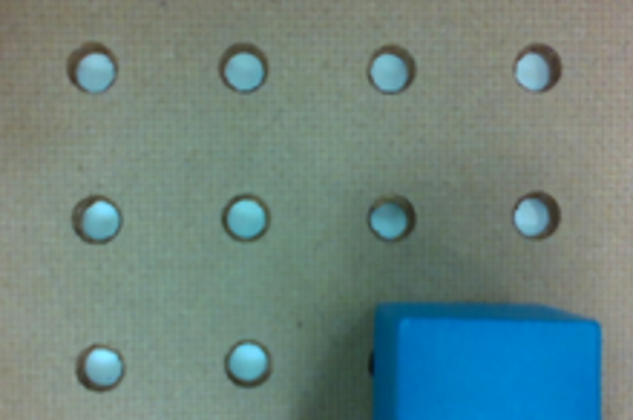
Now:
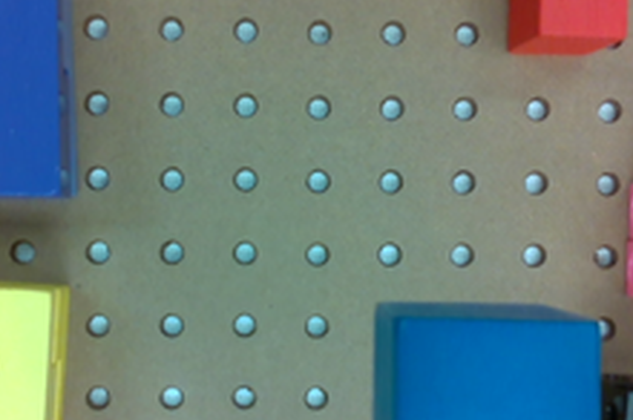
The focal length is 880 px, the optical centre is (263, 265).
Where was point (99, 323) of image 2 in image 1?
out of view
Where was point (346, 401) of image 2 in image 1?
out of view
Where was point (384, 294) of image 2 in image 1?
[524, 295]
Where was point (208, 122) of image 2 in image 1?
out of view
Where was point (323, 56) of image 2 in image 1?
out of view
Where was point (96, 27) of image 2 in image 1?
out of view
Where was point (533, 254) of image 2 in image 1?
out of view
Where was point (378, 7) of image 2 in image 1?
out of view
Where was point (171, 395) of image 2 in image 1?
out of view
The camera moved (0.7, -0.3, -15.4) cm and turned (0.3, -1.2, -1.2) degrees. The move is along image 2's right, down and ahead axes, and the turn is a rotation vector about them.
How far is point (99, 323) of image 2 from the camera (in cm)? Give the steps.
In image 1: out of view, so can't triangulate
Estimated depth ≈ 30.5 cm
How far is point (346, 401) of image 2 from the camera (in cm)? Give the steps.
In image 1: out of view, so can't triangulate
Estimated depth ≈ 30.9 cm
